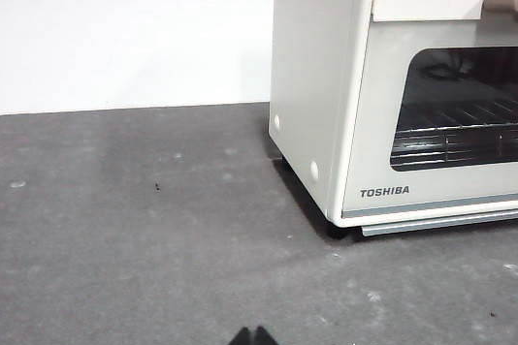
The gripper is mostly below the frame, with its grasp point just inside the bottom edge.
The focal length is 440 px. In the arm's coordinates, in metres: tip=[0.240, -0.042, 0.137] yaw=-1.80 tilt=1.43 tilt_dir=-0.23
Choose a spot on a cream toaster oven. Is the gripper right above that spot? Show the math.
Cream toaster oven: at (456, 150)
Going straight down, the gripper lands: below the image
Error right in the image ≈ 0.155 m
Error up in the image ≈ 0.235 m
Image right, in the arm's axes = (cos(yaw), sin(yaw)) = (cos(-1.80), sin(-1.80)) = (-0.227, -0.974)
Image up, in the arm's axes = (-sin(yaw), cos(yaw)) = (0.974, -0.227)
Move = error right · image right + error up · image up = 0.155 · (-0.227, -0.974) + 0.235 · (0.974, -0.227) = (0.194, -0.204) m
New position = tip + move = (0.240, -0.042) + (0.194, -0.204) = (0.434, -0.246) m
Length of the move = √(0.194² + (-0.204)²) = 0.282 m
Lined up (within 0.02 m)? 0.282 ≥ 0.02, so no
